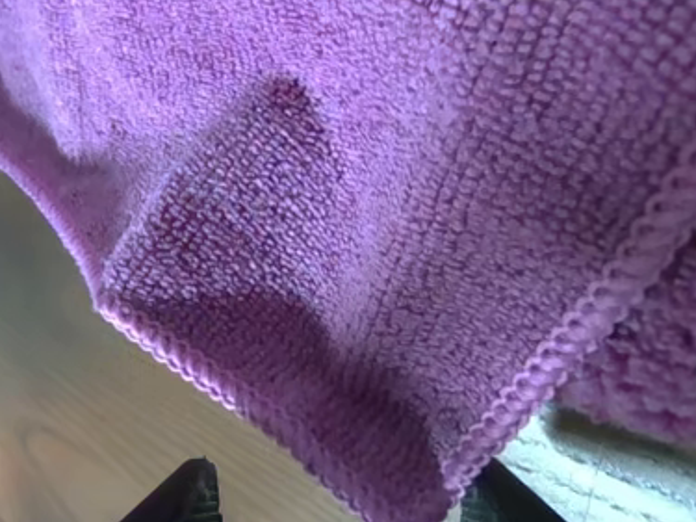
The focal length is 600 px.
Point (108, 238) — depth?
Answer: Around 0.126 m.
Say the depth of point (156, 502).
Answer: 0.075 m.
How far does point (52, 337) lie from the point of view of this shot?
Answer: It's about 0.248 m away.
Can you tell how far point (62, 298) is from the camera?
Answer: The camera is 0.226 m from point (62, 298).
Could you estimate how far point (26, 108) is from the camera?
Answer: That's 0.161 m.
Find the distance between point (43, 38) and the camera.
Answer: Roughly 0.140 m from the viewpoint.
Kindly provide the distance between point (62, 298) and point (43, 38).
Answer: That's roughly 0.115 m.
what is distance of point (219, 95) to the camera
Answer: Depth: 0.105 m.
